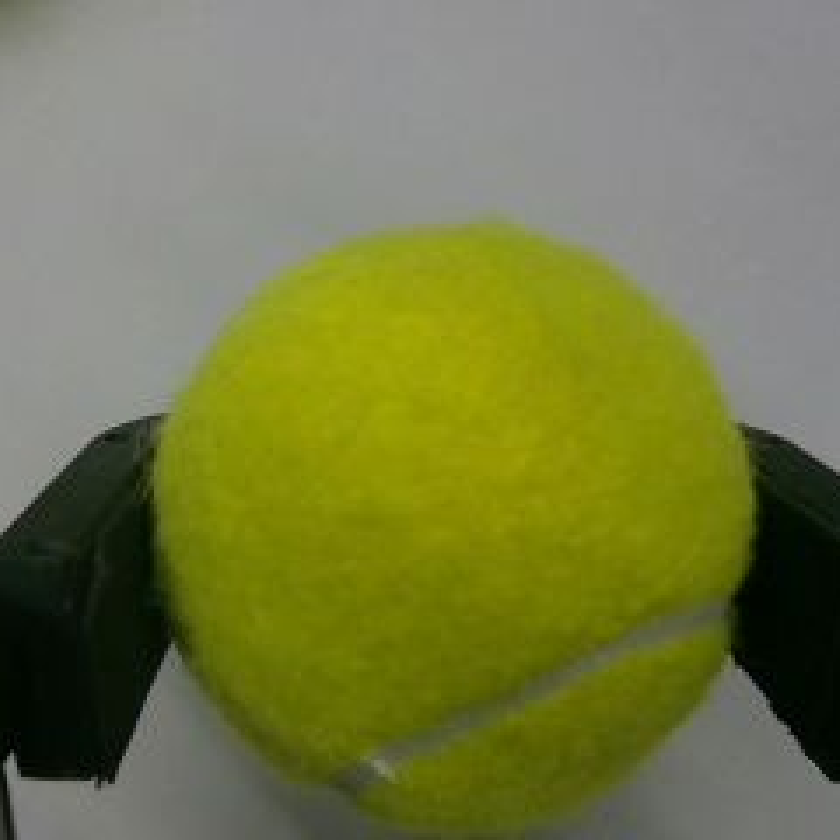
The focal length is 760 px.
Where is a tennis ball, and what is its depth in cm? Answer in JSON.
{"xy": [456, 474], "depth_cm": 6.8}
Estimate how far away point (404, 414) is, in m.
0.07
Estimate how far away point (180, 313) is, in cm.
16.2
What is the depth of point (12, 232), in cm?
16.9
